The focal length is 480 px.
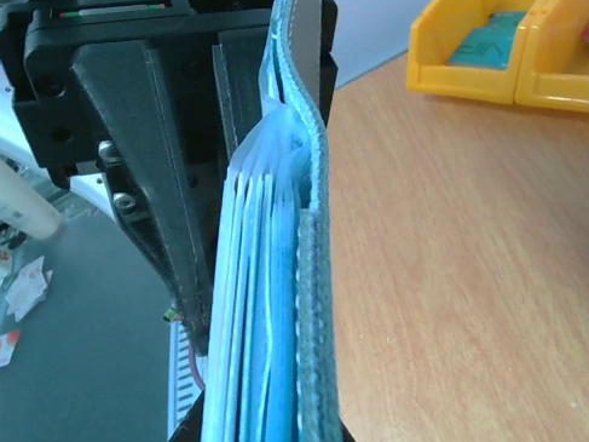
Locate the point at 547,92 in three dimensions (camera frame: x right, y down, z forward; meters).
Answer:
(0.222, -0.112, 0.439)

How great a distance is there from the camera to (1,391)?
599 millimetres

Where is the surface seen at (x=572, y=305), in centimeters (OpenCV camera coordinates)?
(20.3, 6.2, 35.8)

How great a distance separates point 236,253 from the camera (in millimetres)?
70

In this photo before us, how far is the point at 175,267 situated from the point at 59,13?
81 mm

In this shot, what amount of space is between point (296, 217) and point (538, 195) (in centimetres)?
40.8

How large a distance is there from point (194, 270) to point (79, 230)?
0.718 m

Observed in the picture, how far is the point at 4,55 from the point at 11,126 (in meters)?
0.300

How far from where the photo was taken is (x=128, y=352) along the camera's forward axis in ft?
1.753

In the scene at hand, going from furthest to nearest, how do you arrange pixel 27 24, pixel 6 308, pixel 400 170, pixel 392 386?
pixel 6 308
pixel 400 170
pixel 392 386
pixel 27 24

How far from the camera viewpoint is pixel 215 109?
139 millimetres

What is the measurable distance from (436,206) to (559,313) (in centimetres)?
14.6

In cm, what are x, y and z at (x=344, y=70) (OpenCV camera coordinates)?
(7.4, -22.6, 73.5)

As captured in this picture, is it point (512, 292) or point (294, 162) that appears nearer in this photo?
point (294, 162)

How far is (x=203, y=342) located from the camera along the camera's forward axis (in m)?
0.099

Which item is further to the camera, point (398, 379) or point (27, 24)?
point (398, 379)

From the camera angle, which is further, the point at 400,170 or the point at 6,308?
the point at 6,308

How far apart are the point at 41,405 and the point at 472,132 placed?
0.583m

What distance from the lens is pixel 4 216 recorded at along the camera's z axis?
27.83 inches

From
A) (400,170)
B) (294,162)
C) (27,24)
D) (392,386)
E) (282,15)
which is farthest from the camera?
(400,170)

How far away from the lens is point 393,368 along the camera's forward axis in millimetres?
391

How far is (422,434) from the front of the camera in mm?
352

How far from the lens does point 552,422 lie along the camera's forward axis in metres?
0.321
